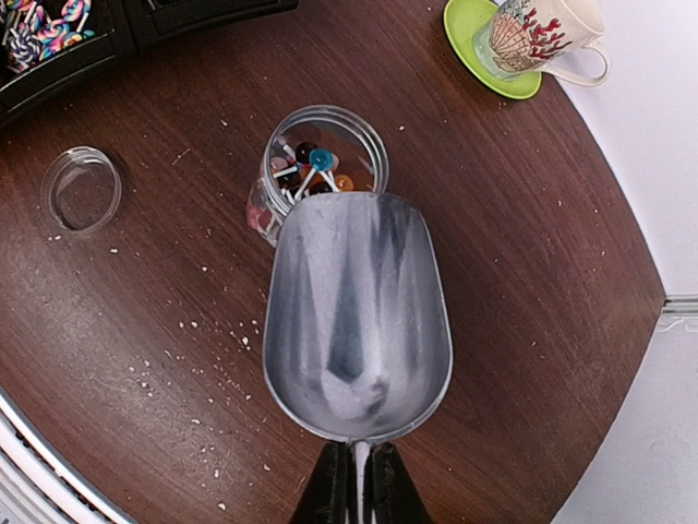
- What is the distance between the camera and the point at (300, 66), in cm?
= 30.0
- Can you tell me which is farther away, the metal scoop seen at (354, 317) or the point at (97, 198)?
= point at (97, 198)
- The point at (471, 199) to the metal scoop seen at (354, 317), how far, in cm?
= 27.1
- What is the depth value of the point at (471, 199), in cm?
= 35.1
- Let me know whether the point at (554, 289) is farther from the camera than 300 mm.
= Yes
